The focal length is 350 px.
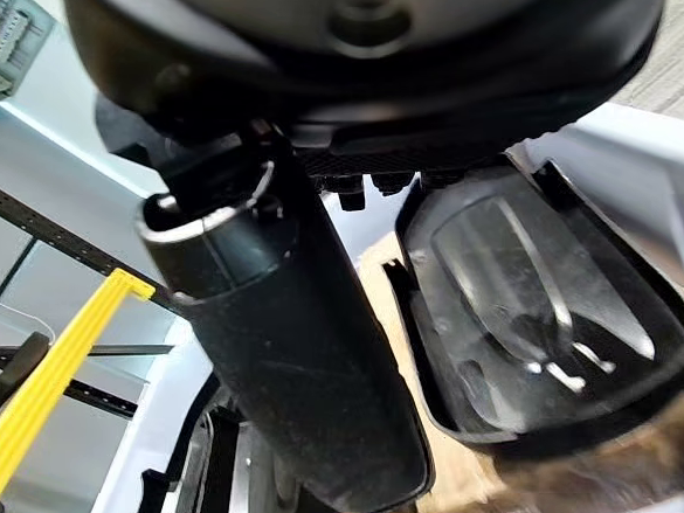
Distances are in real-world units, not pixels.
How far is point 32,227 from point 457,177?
98.9 centimetres

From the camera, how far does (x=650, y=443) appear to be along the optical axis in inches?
6.16

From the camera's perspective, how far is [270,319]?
67mm

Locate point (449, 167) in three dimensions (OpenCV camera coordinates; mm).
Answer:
(26, -21, 85)

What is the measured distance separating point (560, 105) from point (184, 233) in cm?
6.8

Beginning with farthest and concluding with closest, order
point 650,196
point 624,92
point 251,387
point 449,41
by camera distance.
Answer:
point 624,92, point 650,196, point 251,387, point 449,41

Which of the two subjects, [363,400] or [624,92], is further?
[624,92]

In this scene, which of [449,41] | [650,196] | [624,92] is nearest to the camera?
[449,41]

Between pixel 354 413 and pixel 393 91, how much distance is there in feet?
0.214

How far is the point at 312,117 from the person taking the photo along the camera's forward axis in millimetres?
61

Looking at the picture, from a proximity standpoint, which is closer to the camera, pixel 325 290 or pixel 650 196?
pixel 325 290

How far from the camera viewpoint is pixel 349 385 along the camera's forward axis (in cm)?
7.5

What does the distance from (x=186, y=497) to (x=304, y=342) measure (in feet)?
1.098

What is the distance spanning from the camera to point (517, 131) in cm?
6.8

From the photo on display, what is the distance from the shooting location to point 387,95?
0.056m

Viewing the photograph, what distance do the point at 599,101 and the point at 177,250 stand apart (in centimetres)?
7.9

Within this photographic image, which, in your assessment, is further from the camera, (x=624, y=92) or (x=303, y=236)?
(x=624, y=92)

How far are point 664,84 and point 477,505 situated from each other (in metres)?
0.971

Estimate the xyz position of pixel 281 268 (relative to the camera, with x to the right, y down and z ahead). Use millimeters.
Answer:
(-11, 2, 63)

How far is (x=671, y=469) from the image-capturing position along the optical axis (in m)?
0.163

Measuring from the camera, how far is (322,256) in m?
0.068

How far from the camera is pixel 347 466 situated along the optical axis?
0.283ft

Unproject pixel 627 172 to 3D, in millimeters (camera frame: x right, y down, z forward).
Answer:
(155, -46, 190)
